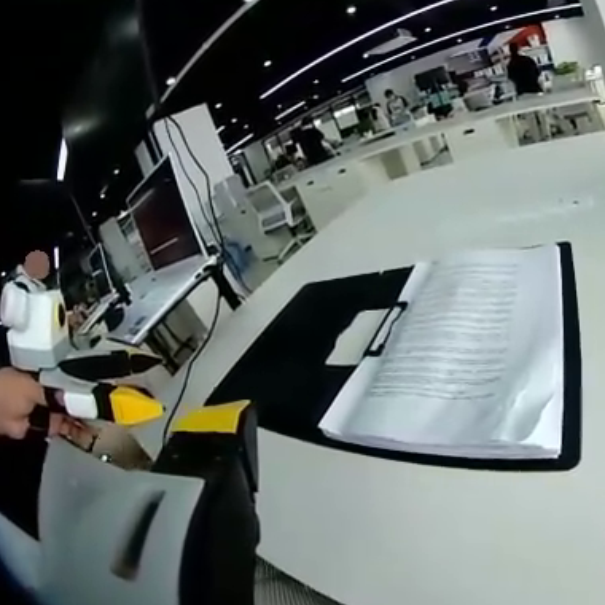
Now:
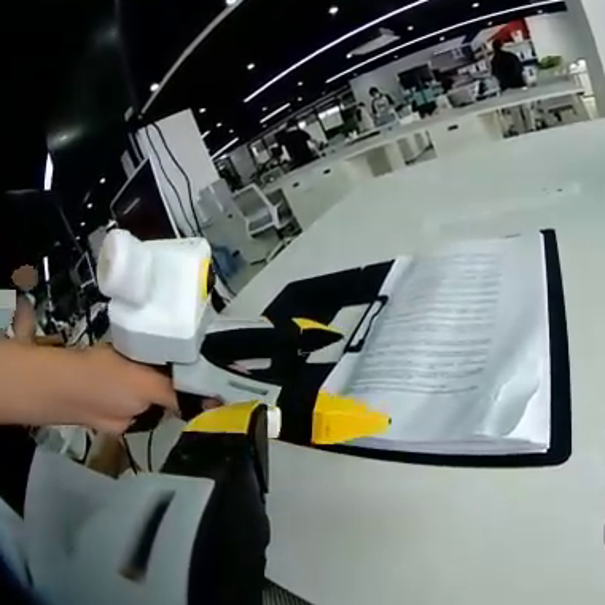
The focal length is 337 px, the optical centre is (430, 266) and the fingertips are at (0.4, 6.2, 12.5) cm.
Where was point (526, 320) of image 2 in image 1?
[541, 331]
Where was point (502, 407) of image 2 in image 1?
[518, 414]
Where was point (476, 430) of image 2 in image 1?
[493, 435]
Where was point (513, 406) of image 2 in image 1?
[528, 414]
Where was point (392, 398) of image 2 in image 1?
[412, 402]
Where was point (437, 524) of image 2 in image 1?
[452, 522]
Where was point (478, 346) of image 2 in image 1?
[495, 355]
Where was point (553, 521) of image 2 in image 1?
[562, 521]
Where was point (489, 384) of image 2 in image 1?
[506, 392]
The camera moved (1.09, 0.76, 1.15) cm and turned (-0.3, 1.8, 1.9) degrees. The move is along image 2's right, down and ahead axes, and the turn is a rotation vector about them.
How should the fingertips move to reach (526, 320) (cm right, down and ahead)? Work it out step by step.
Same point in image 1: (541, 331)
Lens distortion: small
With the camera's turn undone = (541, 331) rotated by (0.3, -1.8, -1.9) degrees = (531, 325)
Disparity in x = 531 - 526 = 5 px, too small to triangulate
Depth by eye ≈ 29.0 cm
Right of the camera ≈ 8.5 cm
Down from the camera ≈ 4.8 cm
Offset = (right, down, depth) - fingertips = (8.5, 4.8, 29.0) - (0.4, 6.2, 12.5) = (8.1, -1.4, 16.5) cm
Would closing now pinch that exact spot? no
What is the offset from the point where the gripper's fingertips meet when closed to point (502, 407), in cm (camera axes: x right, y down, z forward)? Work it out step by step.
Same point in image 1: (518, 414)
Lens distortion: too large to triangulate
Depth by eye ≈ 21.3 cm
Right of the camera ≈ 4.9 cm
Down from the camera ≈ 9.6 cm
Offset = (right, down, depth) - fingertips = (4.9, 9.6, 21.3) - (0.4, 6.2, 12.5) = (4.5, 3.4, 8.8) cm
Would closing now pinch that exact spot? no
